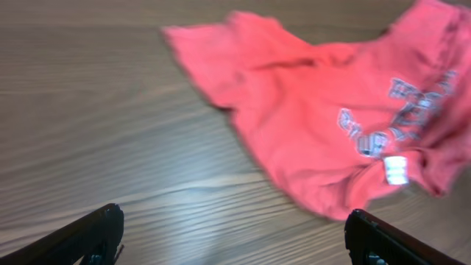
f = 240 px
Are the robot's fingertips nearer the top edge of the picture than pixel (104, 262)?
Yep.
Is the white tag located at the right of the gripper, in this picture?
yep
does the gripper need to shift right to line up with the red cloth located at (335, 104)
yep
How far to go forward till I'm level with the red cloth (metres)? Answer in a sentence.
The approach depth from the fingertips to the red cloth is about 0.269 meters.
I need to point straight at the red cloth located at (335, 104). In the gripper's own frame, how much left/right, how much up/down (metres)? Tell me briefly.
Go 0.149 meters right and 0.046 meters down.
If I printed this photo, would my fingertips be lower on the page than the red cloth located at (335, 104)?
Yep.
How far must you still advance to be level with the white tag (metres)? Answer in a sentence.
Projected onto the approach axis, the distance from the fingertips to the white tag comes to 0.189 meters.
